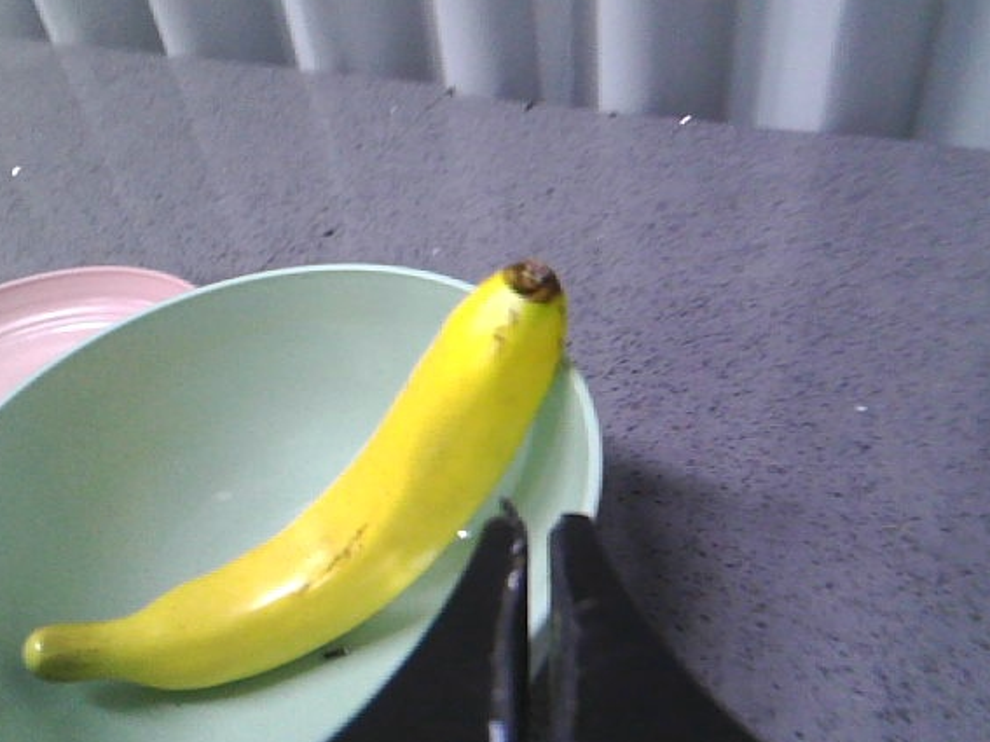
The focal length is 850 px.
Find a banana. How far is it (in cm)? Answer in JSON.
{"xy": [362, 521], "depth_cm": 27.1}
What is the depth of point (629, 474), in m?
0.353
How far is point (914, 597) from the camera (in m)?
0.300
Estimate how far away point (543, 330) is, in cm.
24.8
